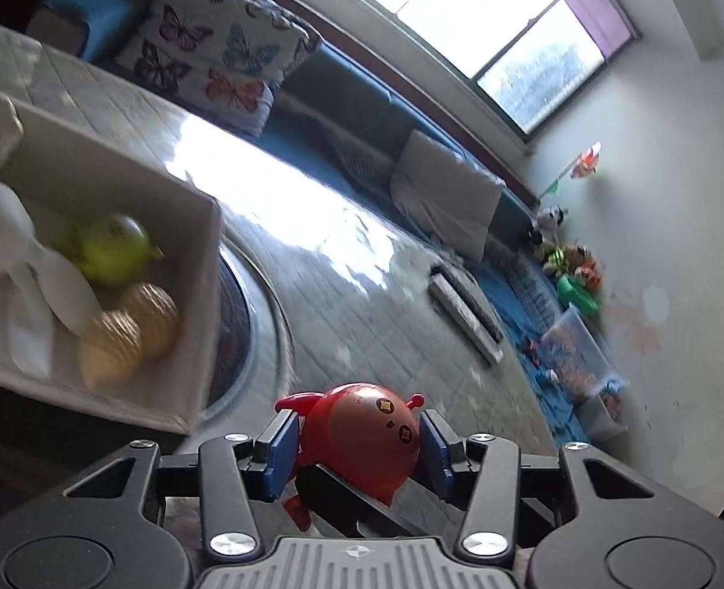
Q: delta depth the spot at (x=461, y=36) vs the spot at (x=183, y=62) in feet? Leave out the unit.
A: 3.9
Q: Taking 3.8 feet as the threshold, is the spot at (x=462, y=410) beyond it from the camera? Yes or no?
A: No.
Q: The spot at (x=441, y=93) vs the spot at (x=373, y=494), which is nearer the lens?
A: spot at (x=373, y=494)
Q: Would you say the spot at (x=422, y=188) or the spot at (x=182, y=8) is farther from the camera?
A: spot at (x=422, y=188)
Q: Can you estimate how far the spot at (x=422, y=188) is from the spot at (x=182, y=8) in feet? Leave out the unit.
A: 4.3
